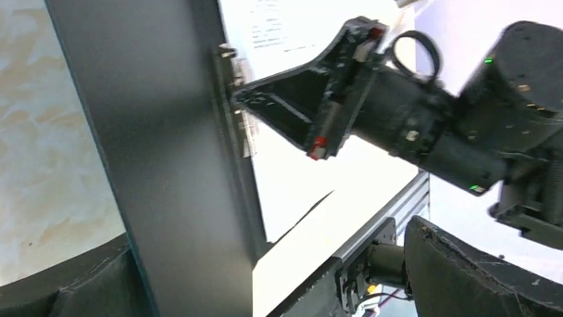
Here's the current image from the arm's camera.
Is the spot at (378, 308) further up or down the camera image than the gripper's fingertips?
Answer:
down
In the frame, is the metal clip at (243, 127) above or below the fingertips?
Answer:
above
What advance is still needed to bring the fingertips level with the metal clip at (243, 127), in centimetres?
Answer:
approximately 18.6 centimetres
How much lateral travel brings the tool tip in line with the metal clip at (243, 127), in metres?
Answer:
0.040 metres left
